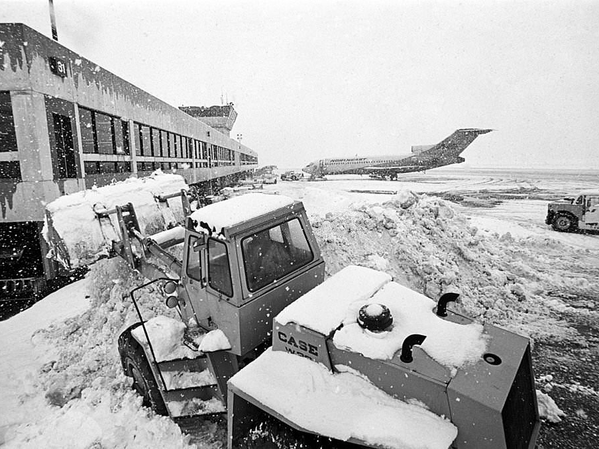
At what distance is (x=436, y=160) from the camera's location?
115ft

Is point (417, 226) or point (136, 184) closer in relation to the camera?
point (136, 184)

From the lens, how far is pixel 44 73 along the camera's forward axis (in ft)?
19.4

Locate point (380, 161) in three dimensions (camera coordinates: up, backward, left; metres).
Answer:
(6.89, -36.45, -8.92)

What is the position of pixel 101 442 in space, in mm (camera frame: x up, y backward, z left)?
(-2138, -3264, 1950)

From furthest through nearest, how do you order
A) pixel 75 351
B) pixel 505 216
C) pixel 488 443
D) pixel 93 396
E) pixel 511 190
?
pixel 511 190, pixel 505 216, pixel 75 351, pixel 93 396, pixel 488 443

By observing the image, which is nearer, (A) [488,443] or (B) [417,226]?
(A) [488,443]

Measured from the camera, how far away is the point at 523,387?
7.21 feet

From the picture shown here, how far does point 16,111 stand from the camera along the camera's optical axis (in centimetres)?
567

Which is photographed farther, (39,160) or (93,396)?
(39,160)

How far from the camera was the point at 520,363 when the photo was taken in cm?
215

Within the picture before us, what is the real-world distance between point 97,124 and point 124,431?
716cm

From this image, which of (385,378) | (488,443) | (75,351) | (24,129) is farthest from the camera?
(24,129)

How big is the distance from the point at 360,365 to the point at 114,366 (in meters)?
3.65

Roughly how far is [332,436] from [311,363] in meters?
0.57

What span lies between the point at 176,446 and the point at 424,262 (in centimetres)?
588

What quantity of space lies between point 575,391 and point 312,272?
380 centimetres

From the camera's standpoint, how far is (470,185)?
31.3 m

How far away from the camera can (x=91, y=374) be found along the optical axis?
4267mm

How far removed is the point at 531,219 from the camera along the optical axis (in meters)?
14.8

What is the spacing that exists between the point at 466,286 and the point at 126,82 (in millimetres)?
10231

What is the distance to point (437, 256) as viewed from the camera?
774 cm

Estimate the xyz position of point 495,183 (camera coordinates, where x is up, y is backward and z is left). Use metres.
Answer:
(4.09, -33.21, -19.69)
